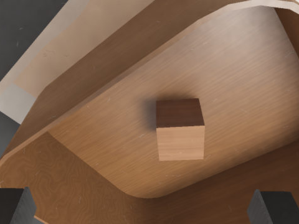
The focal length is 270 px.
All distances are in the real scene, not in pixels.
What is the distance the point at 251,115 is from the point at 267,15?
0.09 m

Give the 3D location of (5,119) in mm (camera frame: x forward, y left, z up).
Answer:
(279, 152, -8)

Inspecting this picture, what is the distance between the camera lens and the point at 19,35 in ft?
0.73

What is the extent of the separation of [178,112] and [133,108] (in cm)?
4.7

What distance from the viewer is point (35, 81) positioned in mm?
247

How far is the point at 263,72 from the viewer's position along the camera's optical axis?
0.23 metres

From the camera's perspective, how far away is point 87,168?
0.30 m

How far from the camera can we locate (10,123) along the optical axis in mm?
282

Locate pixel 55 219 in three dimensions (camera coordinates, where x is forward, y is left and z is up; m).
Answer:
(0.238, 0.083, -0.095)

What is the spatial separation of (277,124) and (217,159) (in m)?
0.07

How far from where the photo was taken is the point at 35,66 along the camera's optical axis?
0.24m

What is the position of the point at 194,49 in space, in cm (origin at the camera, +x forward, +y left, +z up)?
(22.3, -3.6, 5.0)

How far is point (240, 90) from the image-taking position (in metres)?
0.25

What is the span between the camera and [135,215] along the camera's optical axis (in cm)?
32.4

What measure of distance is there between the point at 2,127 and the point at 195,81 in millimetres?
208

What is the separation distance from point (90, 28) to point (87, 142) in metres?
0.12

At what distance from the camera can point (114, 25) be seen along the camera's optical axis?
0.704ft
